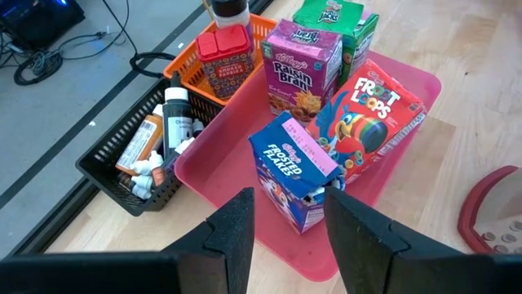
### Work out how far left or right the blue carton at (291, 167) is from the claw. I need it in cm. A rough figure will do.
1cm right, more or less.

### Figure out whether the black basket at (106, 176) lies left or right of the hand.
left

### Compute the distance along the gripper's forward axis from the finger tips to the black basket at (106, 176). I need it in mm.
Roughly 188mm.

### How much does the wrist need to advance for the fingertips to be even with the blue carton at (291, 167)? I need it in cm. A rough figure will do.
I'd say 9cm.

